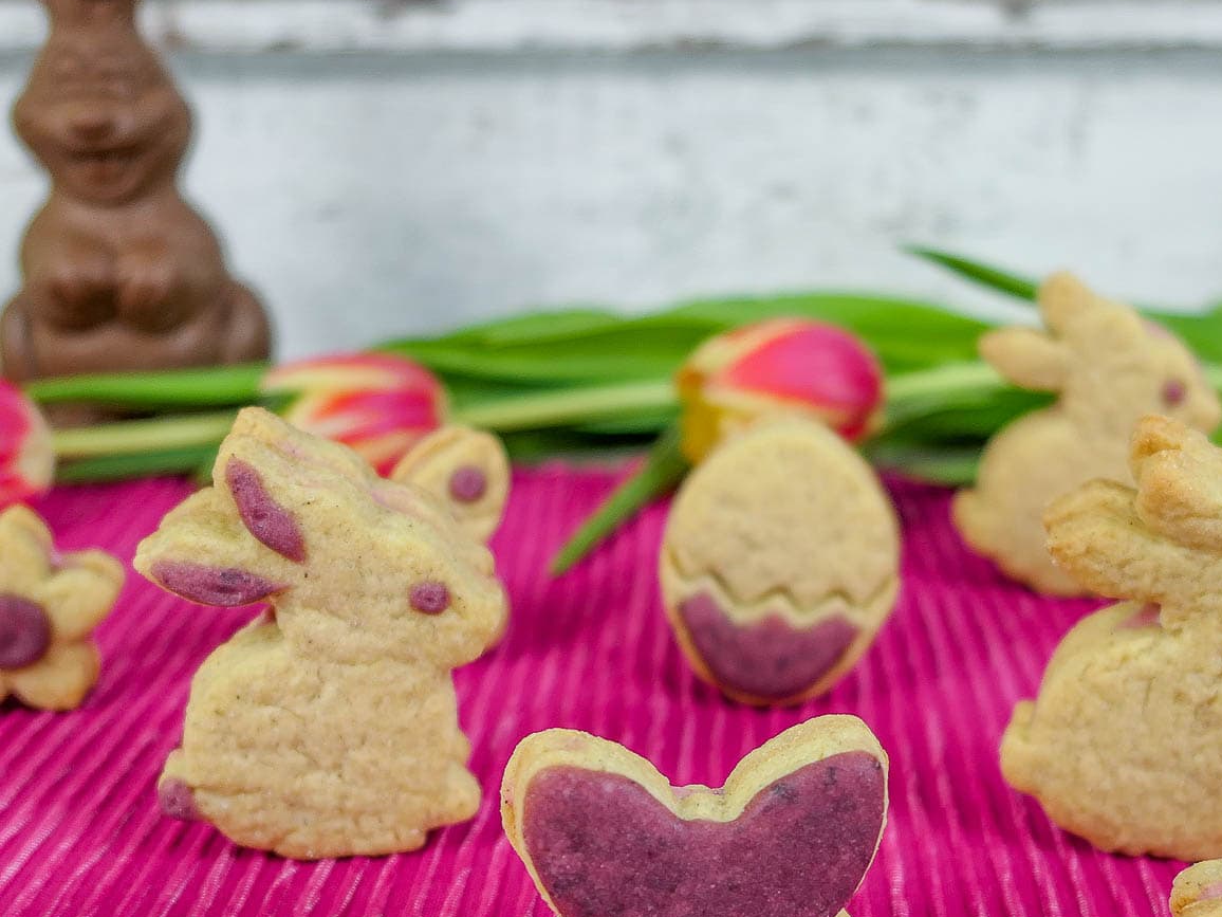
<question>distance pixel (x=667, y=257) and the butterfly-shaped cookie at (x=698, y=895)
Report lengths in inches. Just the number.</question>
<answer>12.5</answer>
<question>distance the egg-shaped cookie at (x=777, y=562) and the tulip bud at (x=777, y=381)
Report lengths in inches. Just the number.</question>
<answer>3.4</answer>
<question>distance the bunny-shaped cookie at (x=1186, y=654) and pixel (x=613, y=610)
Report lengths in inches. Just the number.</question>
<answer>5.4</answer>
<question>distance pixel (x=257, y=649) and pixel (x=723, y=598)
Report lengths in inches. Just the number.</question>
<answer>3.4</answer>
